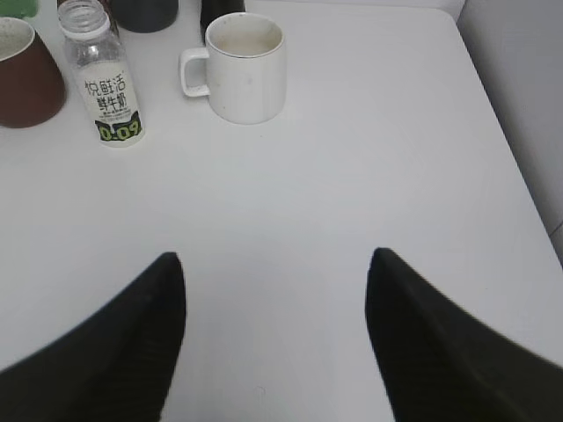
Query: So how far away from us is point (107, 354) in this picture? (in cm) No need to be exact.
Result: Point (107, 354) lies at roughly 7 cm from the camera.
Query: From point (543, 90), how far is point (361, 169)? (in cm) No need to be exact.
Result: The straight-line distance between point (543, 90) and point (361, 169) is 21 cm.
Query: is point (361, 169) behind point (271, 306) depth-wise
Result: Yep
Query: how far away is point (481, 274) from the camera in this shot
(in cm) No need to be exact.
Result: The distance from the camera to point (481, 274) is 38 cm.
